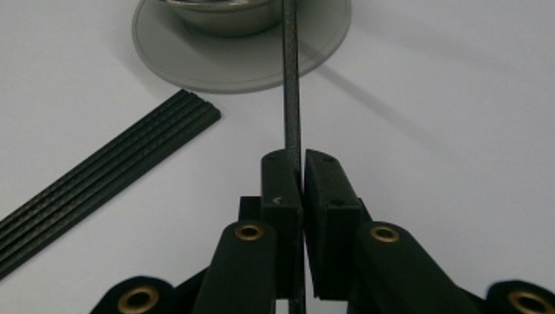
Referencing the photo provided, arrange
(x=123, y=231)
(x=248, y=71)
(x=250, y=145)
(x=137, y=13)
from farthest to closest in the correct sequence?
(x=137, y=13) → (x=248, y=71) → (x=250, y=145) → (x=123, y=231)

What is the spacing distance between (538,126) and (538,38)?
7.3 centimetres

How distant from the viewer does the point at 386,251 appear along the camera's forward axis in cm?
6.4

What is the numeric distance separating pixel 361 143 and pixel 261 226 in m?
0.13

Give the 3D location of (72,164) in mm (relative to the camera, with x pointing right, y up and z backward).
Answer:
(-118, -4, -190)

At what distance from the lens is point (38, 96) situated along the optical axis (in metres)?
0.22

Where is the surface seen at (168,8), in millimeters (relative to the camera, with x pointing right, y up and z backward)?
(-82, 112, -251)

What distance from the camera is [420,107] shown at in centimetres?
20.0

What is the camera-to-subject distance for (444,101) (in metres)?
0.20

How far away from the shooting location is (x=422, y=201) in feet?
0.56

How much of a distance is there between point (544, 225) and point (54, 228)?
0.779 ft

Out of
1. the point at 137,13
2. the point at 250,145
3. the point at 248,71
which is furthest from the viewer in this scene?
the point at 137,13

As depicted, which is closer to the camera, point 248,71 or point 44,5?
point 248,71

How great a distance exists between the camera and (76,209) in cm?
17.2

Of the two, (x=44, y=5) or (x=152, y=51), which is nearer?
(x=152, y=51)

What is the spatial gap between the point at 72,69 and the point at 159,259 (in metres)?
0.15

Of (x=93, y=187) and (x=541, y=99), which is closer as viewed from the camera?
(x=93, y=187)

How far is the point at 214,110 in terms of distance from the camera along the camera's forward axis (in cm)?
19.9

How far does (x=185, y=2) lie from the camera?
180 millimetres

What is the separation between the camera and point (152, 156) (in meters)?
0.19

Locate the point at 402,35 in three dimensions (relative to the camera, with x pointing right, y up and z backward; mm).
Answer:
(84, 82, -232)

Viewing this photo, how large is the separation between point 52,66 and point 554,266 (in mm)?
310

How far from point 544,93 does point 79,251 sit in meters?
0.27
